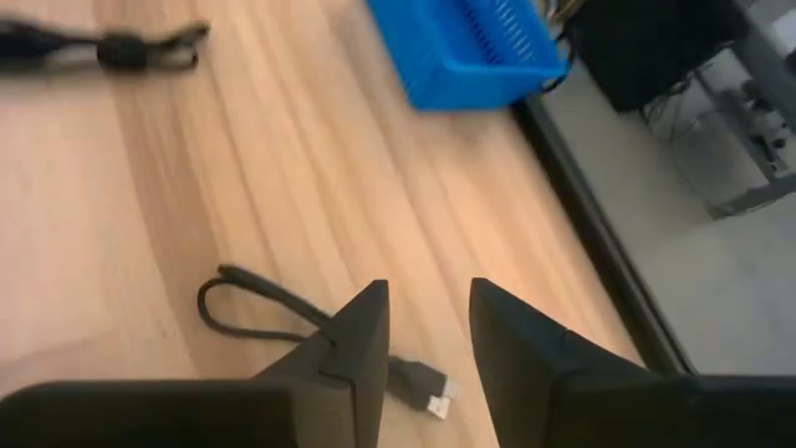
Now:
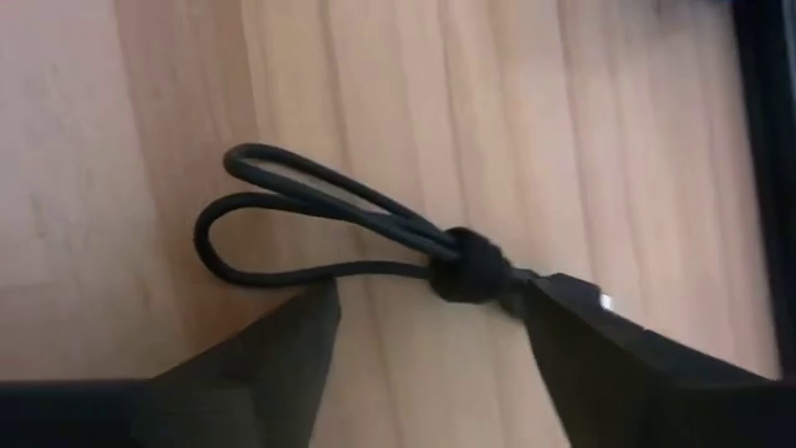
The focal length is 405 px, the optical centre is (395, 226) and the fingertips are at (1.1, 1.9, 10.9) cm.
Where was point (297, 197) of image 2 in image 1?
[253, 287]
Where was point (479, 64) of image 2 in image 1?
[340, 192]
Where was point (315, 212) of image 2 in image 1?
[262, 293]
